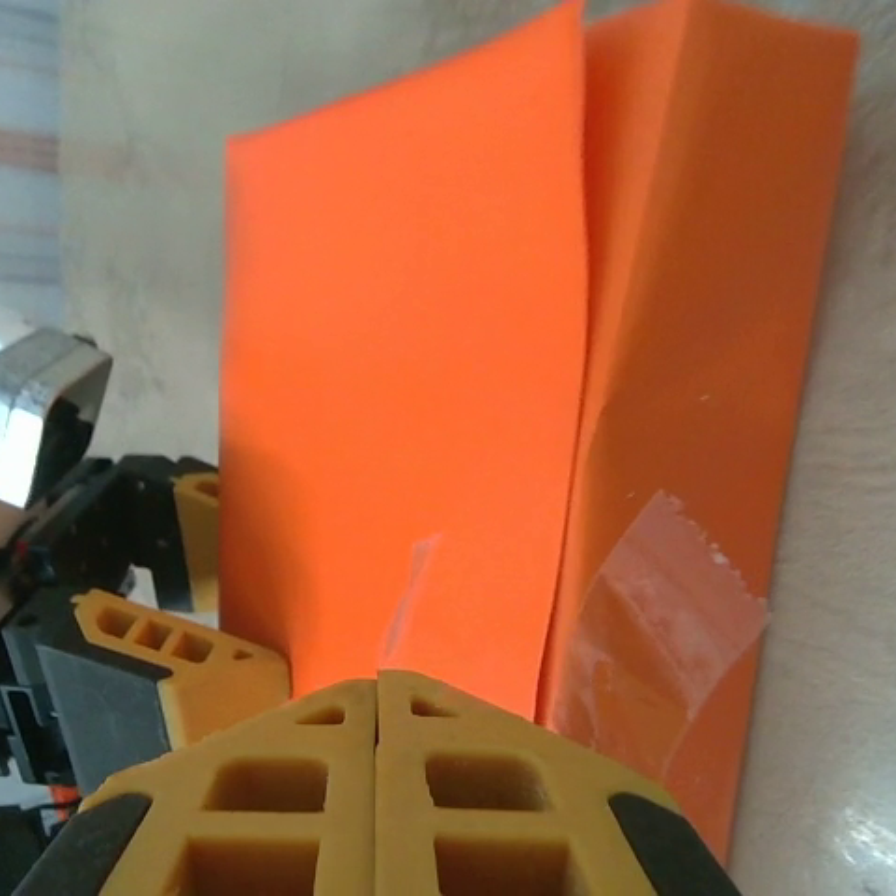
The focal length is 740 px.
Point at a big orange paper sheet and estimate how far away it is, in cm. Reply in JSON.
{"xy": [413, 387], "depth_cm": 15.0}
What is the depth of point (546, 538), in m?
0.125
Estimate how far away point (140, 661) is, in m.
0.201
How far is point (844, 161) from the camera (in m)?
0.148
